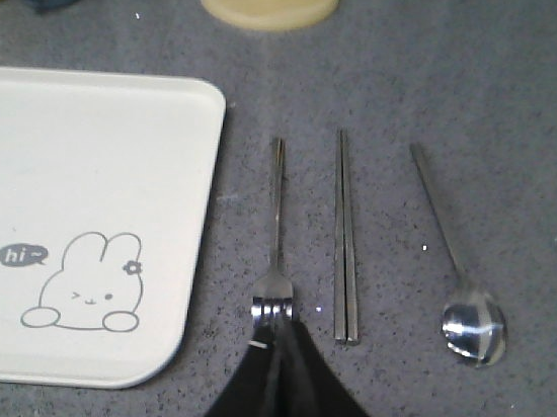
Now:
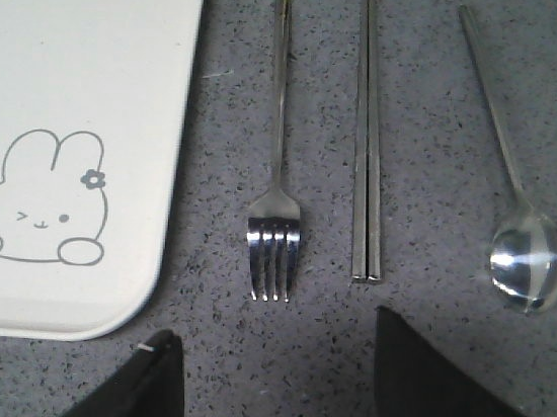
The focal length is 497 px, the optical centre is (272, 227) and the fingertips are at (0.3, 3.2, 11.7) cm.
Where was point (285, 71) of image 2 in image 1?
[280, 188]
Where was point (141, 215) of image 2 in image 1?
[168, 293]
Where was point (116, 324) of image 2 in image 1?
[147, 376]
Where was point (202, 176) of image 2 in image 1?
[216, 264]
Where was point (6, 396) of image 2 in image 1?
out of view
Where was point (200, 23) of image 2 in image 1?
[216, 156]
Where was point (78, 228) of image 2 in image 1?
[119, 304]
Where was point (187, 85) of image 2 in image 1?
[206, 198]
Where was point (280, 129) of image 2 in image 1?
[277, 229]
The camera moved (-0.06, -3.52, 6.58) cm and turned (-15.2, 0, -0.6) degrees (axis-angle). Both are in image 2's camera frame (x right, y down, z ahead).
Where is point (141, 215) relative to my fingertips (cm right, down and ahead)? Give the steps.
Match in image 1: (168, 293)
Lens distortion: small
Corrected for the turn = (168, 293) rotated by (15.2, 0, 0.6) degrees = (168, 159)
Parallax in y = 159 - 215 = -56 px
Pixels from centre = 159 - 227 = -68 px
Depth = (focal length × move down - pixels from centre × move ahead) / parallax = (497 × (-3.52) - (-68) × 6.58) / (-56) = (-1749.44 - (-447.44)) / (-56) = -1302 / (-56) = 23.2 cm
Right of the camera = (x - centre x) × depth / focal length = (141 - 272) × 23.2 / 497 = -6.1 cm
Down from the camera = (y - centre y) × depth / focal length = (215 - 227) × 23.2 / 497 = -0.6 cm
Offset = (right, down, depth) - fingertips = (-6.1, -0.6, 23.2) - (0.3, 3.2, 11.7) = (-6.4, -3.8, 11.5) cm
Between the fingers? no
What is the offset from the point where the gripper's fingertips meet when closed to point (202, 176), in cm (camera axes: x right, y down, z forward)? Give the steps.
Match in image 1: (216, 264)
Lens distortion: small
Corrected for the turn = (216, 264) rotated by (15.2, 0, 0.6) degrees = (215, 130)
Parallax in y = 130 - 176 = -46 px
Pixels from centre = 130 - 227 = -97 px
Depth = (focal length × move down - pixels from centre × move ahead) / parallax = (497 × (-3.52) - (-97) × 6.58) / (-46) = (-1749.44 - (-638.26)) / (-46) = -1111.18 / (-46) = 24.2 cm
Right of the camera = (x - centre x) × depth / focal length = (202 - 272) × 24.2 / 497 = -3.4 cm
Down from the camera = (y - centre y) × depth / focal length = (176 - 227) × 24.2 / 497 = -2.5 cm
Offset = (right, down, depth) - fingertips = (-3.4, -2.5, 24.2) - (0.3, 3.2, 11.7) = (-3.7, -5.7, 12.5) cm
Between the fingers? no
